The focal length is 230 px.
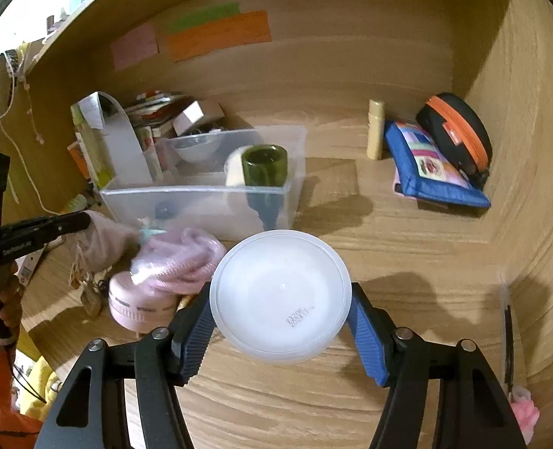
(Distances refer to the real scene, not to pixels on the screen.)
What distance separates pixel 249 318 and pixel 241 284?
1.6 centimetres

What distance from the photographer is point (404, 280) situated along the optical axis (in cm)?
19.3

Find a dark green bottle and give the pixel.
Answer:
[265, 165]

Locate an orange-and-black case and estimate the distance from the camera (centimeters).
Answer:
(455, 132), 20.3 centimeters

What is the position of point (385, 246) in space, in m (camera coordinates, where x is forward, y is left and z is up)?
(0.229, -0.115, -0.023)

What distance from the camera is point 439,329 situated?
14.9 centimetres

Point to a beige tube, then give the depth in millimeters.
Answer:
[375, 127], 325 millimeters

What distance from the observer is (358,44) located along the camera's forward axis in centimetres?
28.1

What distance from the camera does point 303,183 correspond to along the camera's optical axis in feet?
1.101

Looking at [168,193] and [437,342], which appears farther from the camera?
[168,193]

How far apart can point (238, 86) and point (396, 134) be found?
0.291m

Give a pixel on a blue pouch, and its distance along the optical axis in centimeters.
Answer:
(432, 170), 22.5 centimeters

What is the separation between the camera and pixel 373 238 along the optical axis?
239mm

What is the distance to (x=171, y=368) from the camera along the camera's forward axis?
0.061 meters

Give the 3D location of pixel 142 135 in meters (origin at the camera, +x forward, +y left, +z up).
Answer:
(0.371, 0.255, 0.169)

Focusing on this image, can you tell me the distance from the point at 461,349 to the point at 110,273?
322mm

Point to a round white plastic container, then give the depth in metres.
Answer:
[280,295], 0.097 metres

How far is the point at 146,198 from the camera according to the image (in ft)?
0.789

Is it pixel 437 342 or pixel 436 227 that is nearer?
pixel 437 342

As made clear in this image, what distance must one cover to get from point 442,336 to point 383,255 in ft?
0.338

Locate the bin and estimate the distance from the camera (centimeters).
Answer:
(207, 200), 22.4 centimeters

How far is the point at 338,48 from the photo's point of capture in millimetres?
296
